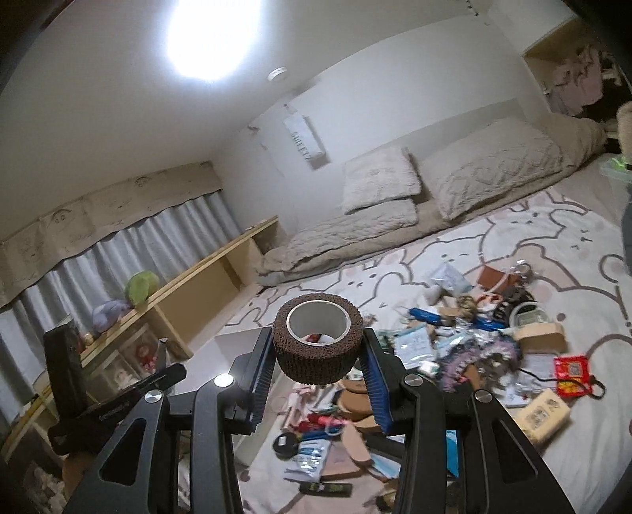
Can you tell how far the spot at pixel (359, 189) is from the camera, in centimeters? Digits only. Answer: 110.0
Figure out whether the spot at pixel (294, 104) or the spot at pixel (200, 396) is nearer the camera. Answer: spot at pixel (200, 396)
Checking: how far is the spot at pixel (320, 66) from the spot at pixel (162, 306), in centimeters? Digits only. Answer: 151.9
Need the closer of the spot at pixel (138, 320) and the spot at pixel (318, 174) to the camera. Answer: spot at pixel (138, 320)
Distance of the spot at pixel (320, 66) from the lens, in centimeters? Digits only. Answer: 99.8
